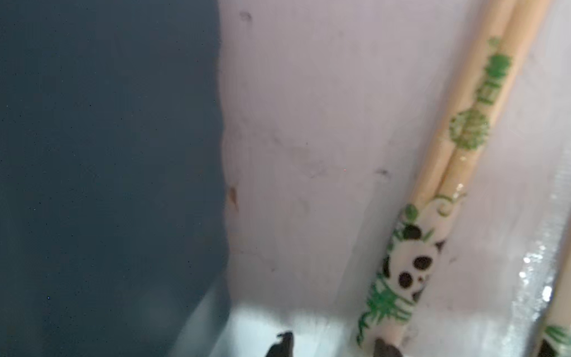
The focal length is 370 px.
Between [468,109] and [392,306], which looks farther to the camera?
[392,306]

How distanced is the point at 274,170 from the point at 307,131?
0.01 m

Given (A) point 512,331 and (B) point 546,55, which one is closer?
(B) point 546,55

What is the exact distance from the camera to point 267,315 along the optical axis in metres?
0.11

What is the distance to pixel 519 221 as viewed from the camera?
0.251 ft

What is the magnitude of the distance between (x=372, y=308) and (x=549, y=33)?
0.07 metres

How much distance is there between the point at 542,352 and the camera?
0.275 feet

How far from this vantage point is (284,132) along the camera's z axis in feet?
0.29

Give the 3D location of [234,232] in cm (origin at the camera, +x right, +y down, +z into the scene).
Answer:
(-1.3, 1.3, 10.2)

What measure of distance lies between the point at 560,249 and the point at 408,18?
0.06 meters

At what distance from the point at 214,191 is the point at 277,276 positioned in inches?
1.06

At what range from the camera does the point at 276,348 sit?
93 millimetres

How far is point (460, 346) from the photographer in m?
0.09

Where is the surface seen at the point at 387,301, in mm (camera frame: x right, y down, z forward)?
(26, 28, 93)

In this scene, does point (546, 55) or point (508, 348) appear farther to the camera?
point (508, 348)

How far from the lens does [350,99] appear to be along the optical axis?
8.0cm

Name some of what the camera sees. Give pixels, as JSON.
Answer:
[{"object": "box wall", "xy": [24, 115]}]

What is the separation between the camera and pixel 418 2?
0.07 meters
